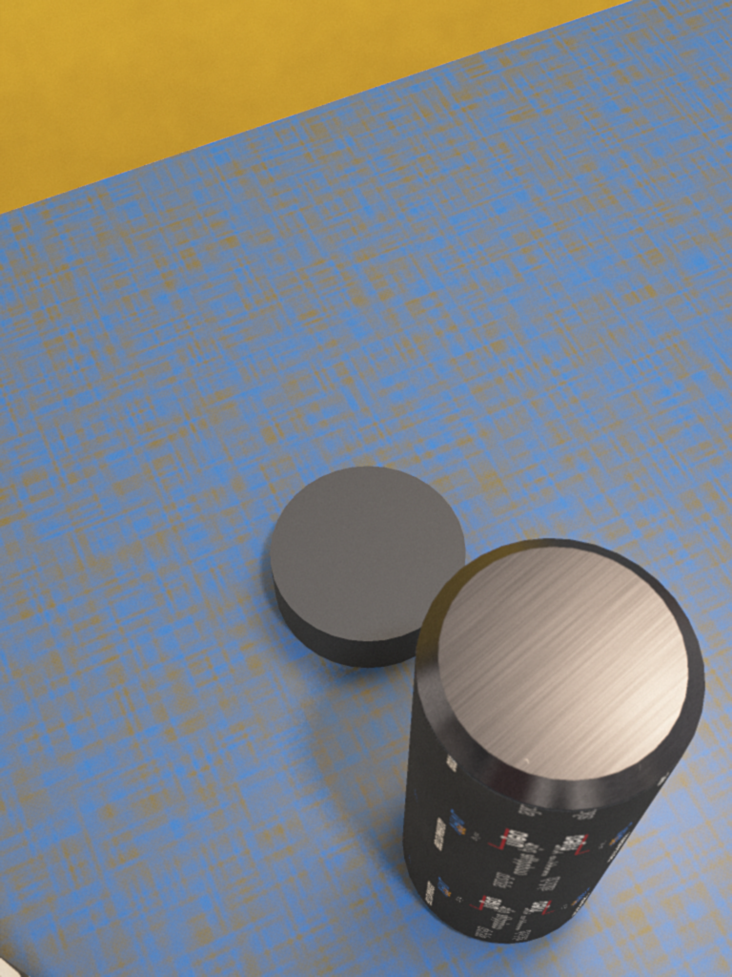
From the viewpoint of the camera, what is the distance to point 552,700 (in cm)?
22.8

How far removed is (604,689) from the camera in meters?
0.229

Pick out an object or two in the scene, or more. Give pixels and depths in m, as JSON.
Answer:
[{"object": "can", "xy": [540, 731], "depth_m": 0.226}]

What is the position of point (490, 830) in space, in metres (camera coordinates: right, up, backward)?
(0.024, -0.065, -0.245)

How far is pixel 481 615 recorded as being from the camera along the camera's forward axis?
237 mm

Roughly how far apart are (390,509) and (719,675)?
0.350 ft

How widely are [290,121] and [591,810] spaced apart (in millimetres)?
330

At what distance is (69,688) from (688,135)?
299 millimetres

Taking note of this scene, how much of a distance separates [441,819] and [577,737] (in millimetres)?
50

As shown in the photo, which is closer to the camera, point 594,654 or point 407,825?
point 594,654

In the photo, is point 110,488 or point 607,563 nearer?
point 607,563

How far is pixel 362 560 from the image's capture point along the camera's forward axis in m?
0.369

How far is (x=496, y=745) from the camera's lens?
0.224 meters

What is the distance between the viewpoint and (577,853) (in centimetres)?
25.2

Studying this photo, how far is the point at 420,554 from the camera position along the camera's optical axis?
0.370 metres

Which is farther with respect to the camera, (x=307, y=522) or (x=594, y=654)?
(x=307, y=522)

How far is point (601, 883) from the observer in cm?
34.4

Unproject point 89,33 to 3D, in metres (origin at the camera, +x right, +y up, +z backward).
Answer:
(-0.115, 0.189, -0.535)
